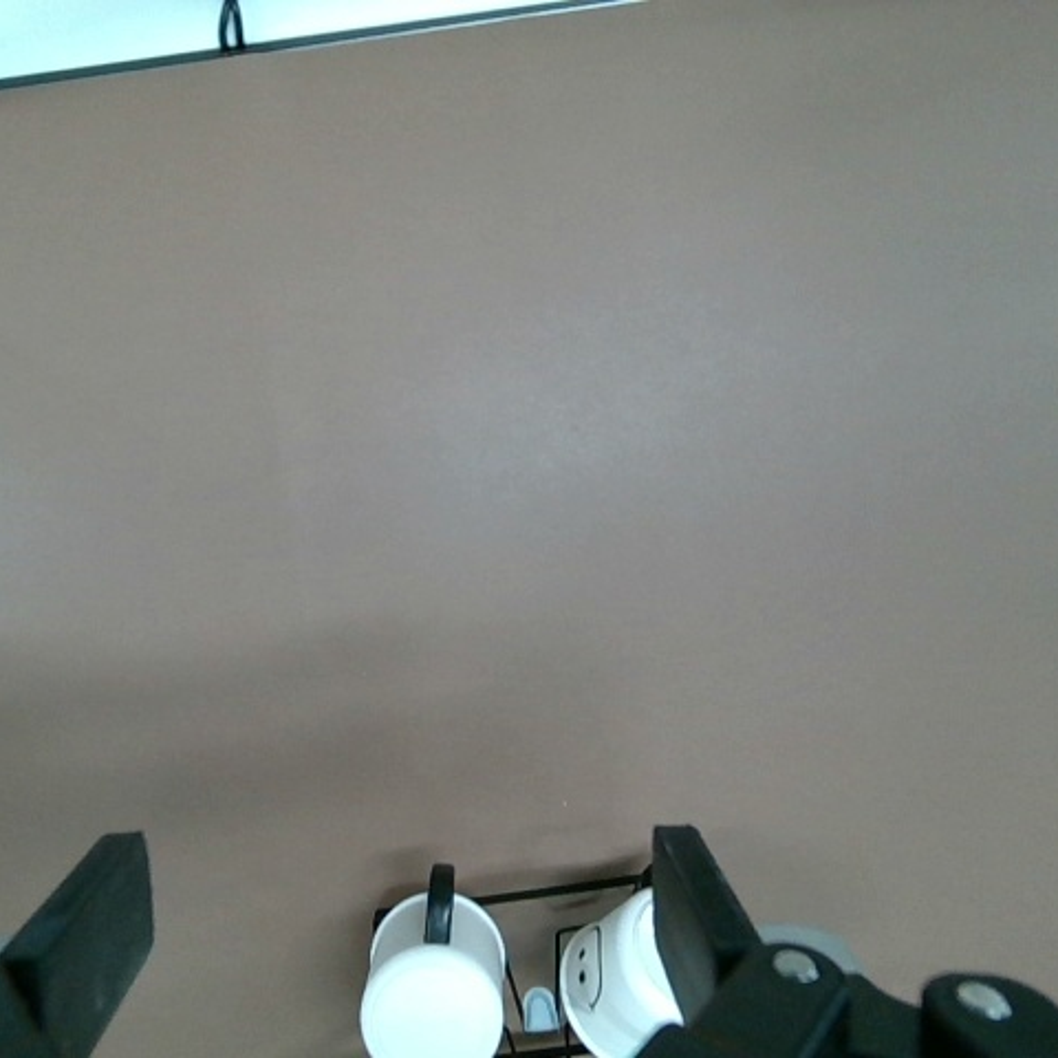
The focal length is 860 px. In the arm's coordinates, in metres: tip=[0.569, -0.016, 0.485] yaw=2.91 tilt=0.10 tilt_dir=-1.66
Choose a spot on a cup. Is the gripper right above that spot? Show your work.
Cup: pixel (433, 1003)
Going straight down, the gripper lands at: (449, 602)
Gap right in the image ~ -0.009 m
Gap up in the image ~ -0.218 m
Image right, in the arm's axes = (cos(yaw), sin(yaw)) = (cos(2.91), sin(2.91)) = (-0.973, 0.230)
Image up, in the arm's axes = (-sin(yaw), cos(yaw)) = (-0.230, -0.973)
Move = gap right * image right + gap up * image up = -0.009 * (-0.973, 0.230) + (-0.218) * (-0.230, -0.973) = (0.059, 0.210) m
New position = tip + move = (0.569, -0.016) + (0.059, 0.210) = (0.628, 0.194) m
Length of the move = sqrt(0.059**2 + 0.210**2) = 0.218 m
Lined up (within 0.02 m)? 0.218 >= 0.02, so no
